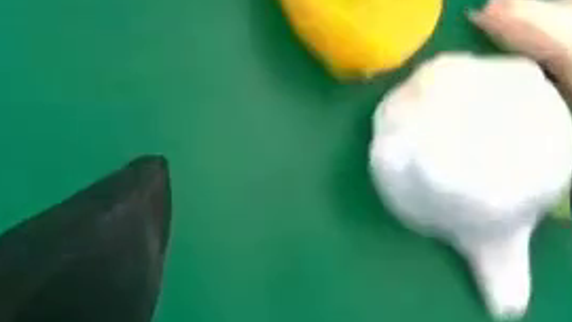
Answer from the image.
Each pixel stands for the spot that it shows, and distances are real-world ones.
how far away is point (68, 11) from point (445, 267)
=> Approximately 14.7 centimetres
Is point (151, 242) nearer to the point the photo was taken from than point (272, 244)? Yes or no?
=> Yes
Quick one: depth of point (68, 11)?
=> Approximately 21.1 centimetres
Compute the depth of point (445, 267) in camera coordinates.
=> Approximately 23.1 centimetres
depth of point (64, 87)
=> Approximately 20.9 centimetres
